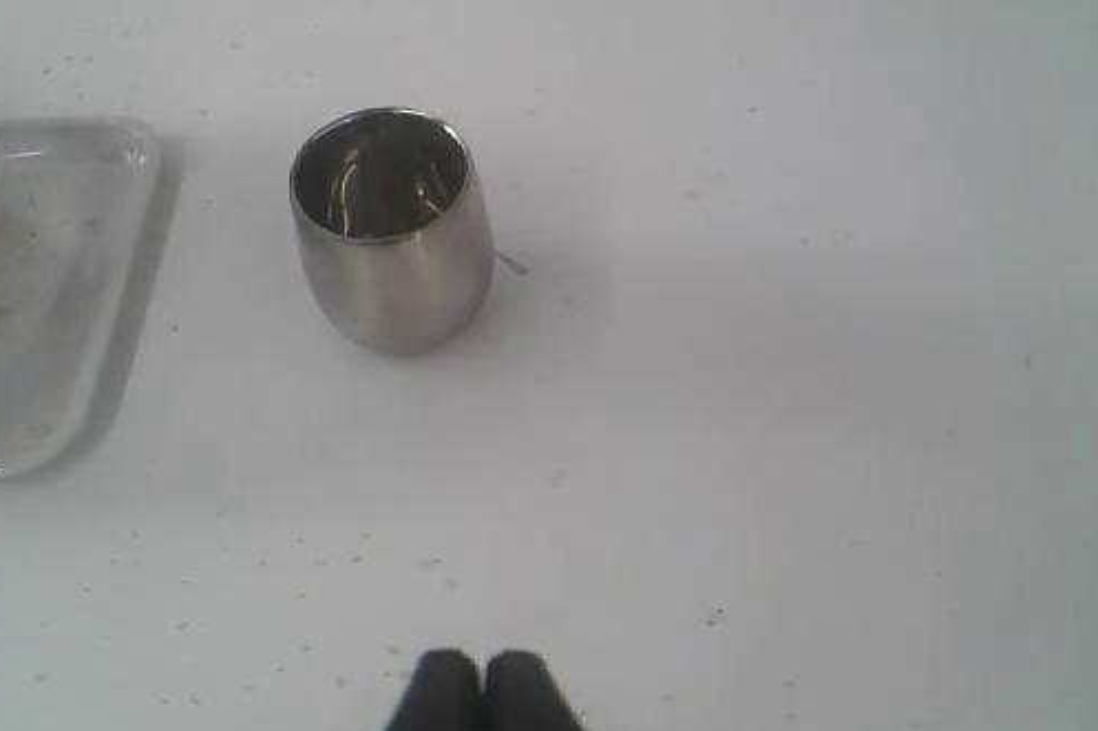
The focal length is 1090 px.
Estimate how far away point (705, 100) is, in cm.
51.8
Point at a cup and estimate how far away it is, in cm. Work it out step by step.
Position in the image: (387, 197)
Edge pixels: (367, 112), (419, 352)
Size in pixels = √((419 - 367)² + (352 - 112)²) = 246 px
Actual size ≈ 9.3 cm
Depth = focal length · actual size / size in pixels = 1090 · 9.3 / 246 = 41.2 cm
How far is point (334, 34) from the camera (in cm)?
56.6
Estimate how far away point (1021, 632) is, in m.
0.366
